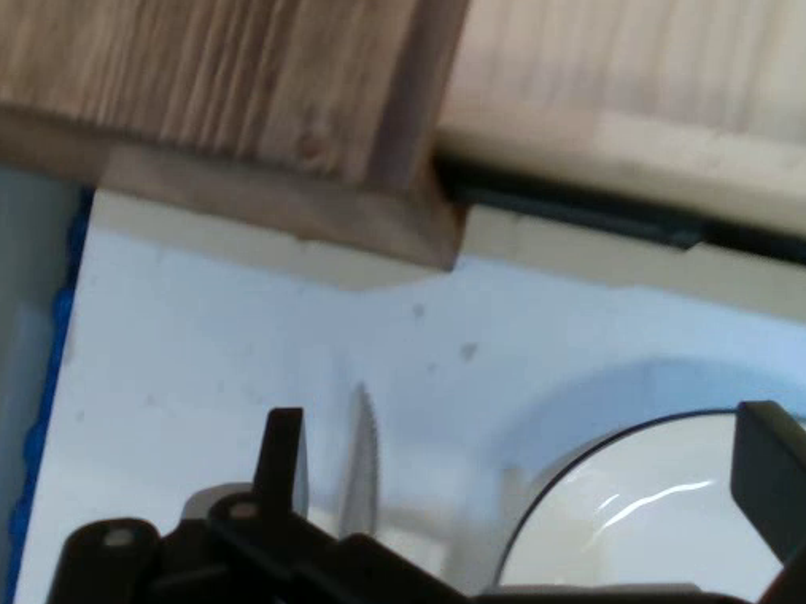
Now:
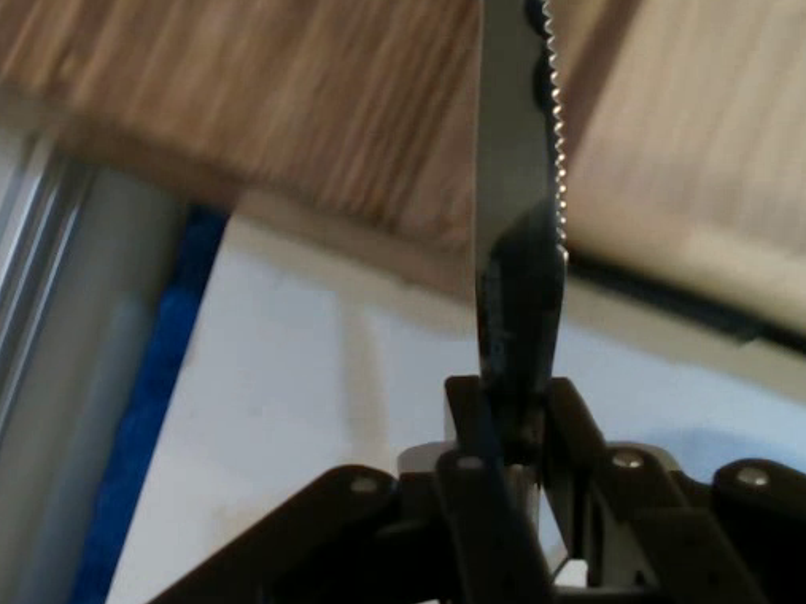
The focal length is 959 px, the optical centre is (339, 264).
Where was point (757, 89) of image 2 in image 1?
out of view
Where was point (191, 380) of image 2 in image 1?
[73, 383]
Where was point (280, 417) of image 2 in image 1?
[179, 411]
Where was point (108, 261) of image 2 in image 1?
out of view
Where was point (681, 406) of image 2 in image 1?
[624, 335]
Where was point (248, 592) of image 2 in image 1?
on the gripper
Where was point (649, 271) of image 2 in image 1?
[562, 179]
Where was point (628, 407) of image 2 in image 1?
[566, 345]
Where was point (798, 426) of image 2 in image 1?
[758, 340]
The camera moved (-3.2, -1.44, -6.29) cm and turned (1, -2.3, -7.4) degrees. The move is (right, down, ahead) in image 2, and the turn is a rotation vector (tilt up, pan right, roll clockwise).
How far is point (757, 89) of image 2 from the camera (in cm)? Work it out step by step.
Match in image 1: out of view, so can't triangulate
Depth by eye ~ 44.2 cm
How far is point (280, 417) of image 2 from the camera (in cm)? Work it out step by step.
Match in image 1: (179, 411)
Lens distortion: small
Corrected for the turn = (179, 411) rotated by (-1, 2.3, 7.4) degrees = (199, 408)
Disparity in x = 199 - 280 = -81 px
Pixels from centre = 199 - 339 = -140 px
Depth = (focal length * move right - pixels from centre * move ahead) / disparity = (959 * (-3.2) - (-140) * (-6.29)) / (-81) = (-3068.8 - 880.6) / (-81) = -3949.4 / (-81) = 48.8 cm
